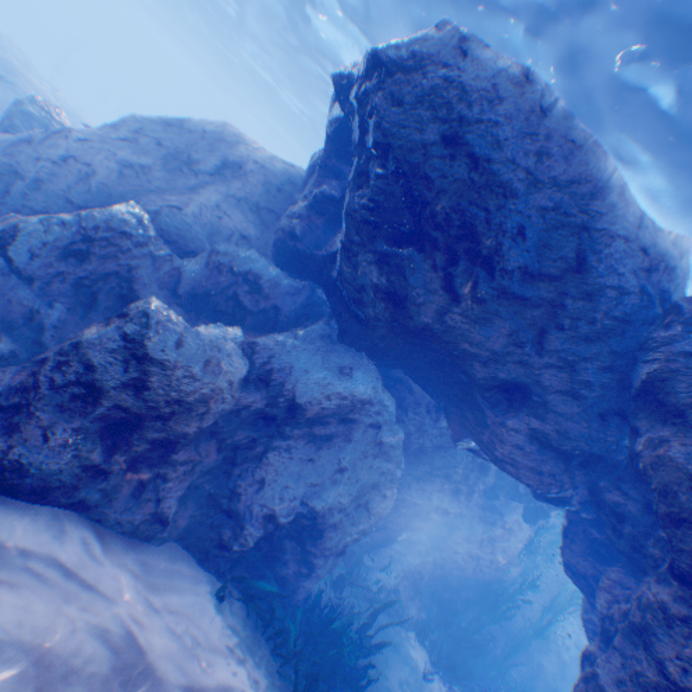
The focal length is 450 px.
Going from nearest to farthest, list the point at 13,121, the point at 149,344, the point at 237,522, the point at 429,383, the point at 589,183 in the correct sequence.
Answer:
the point at 149,344
the point at 589,183
the point at 237,522
the point at 429,383
the point at 13,121

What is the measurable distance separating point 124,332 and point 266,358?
2.06 m

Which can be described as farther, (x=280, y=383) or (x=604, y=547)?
(x=604, y=547)

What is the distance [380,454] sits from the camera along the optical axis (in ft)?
24.5

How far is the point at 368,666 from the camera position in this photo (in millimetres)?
7636

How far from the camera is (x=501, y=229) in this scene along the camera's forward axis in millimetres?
5243

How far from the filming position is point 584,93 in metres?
11.3

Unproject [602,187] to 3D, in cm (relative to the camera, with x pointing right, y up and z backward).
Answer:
(299, 182, -526)

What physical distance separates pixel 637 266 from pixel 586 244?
2.54 feet

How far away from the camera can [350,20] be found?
696 inches

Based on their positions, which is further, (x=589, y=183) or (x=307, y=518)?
(x=307, y=518)

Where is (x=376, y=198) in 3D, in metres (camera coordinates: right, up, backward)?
(0.42, 1.90, -6.01)

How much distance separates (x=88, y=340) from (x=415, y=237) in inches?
158

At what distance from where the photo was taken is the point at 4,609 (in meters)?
3.29

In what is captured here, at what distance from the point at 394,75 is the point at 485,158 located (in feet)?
4.84

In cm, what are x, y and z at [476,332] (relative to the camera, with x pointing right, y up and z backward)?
(169, 16, -571)

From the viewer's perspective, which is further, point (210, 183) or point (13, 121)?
point (13, 121)

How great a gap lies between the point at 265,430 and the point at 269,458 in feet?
1.38

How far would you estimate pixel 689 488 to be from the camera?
4.26 m

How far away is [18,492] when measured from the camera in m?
4.41

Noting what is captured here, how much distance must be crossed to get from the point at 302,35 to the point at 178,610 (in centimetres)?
2501

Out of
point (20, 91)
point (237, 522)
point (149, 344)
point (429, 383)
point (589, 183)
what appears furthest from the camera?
point (20, 91)

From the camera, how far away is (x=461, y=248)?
5580mm
